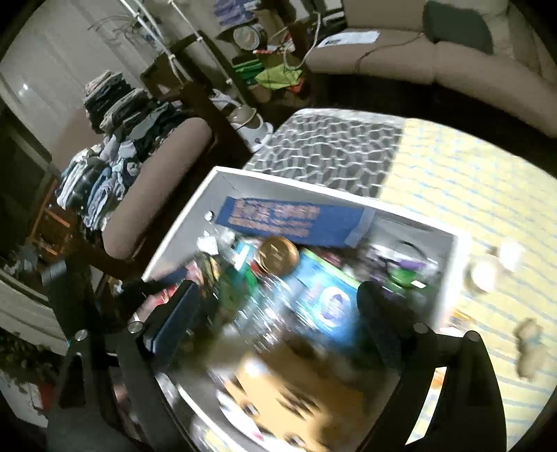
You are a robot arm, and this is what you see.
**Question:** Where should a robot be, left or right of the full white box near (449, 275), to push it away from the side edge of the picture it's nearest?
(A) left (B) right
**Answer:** (B) right

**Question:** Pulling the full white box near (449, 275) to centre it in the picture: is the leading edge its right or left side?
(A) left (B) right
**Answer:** (A) left

